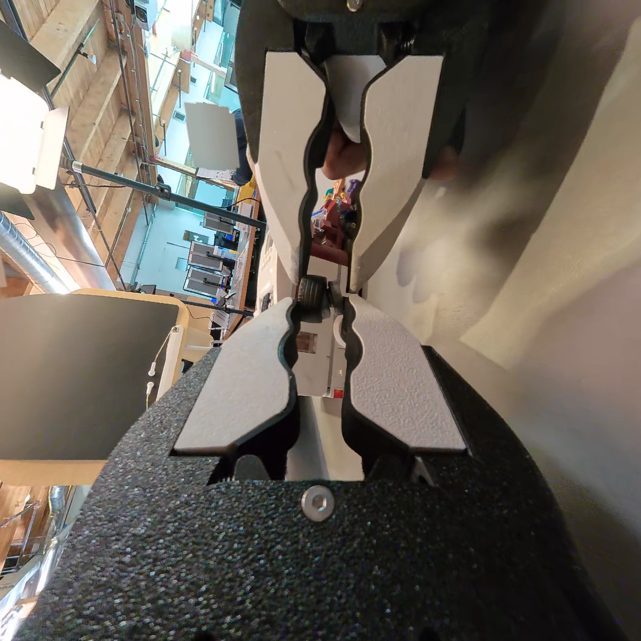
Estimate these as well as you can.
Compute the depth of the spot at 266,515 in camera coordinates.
I'd say 4.8 centimetres.
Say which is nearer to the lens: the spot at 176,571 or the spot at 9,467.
Should be the spot at 176,571.
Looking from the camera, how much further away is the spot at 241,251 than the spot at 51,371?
177.5 centimetres farther.
